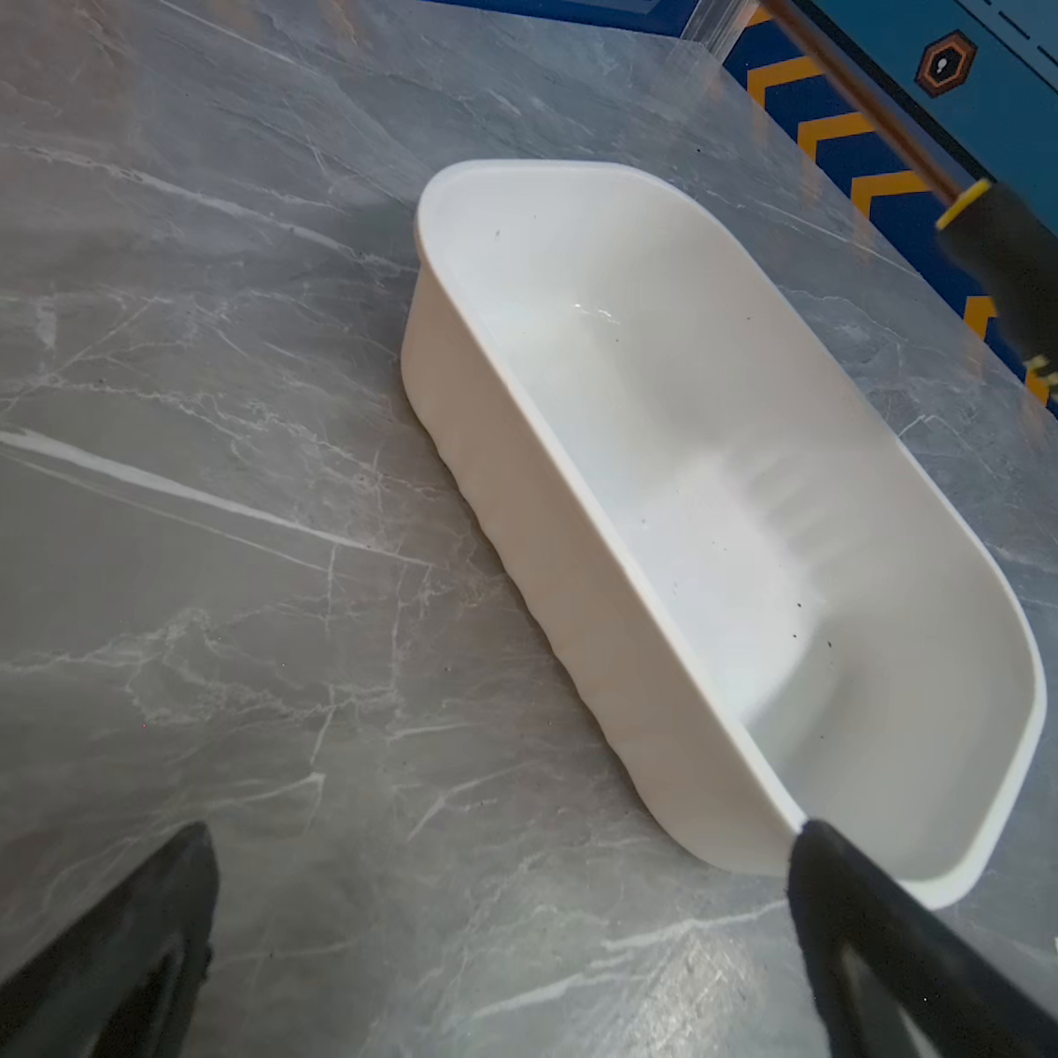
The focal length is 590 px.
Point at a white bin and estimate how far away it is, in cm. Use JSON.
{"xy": [772, 604], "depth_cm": 26.3}
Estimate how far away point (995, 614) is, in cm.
22.5
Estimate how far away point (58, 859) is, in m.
0.131
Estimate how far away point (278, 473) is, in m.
0.195
